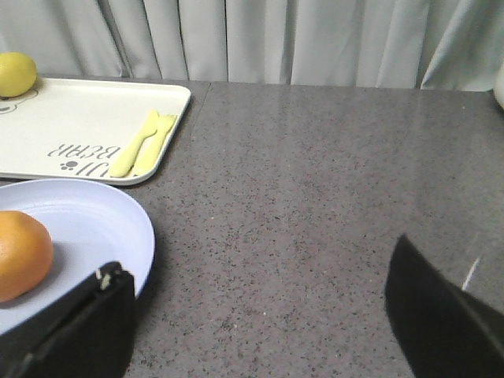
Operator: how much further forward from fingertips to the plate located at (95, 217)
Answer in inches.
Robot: 9.8
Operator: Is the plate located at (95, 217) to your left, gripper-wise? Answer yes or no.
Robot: yes
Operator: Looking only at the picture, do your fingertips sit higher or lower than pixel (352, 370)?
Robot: higher
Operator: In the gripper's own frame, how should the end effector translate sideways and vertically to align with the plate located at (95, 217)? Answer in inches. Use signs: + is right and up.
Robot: (-6.2, -3.9)
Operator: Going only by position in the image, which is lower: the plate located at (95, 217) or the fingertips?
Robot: the fingertips
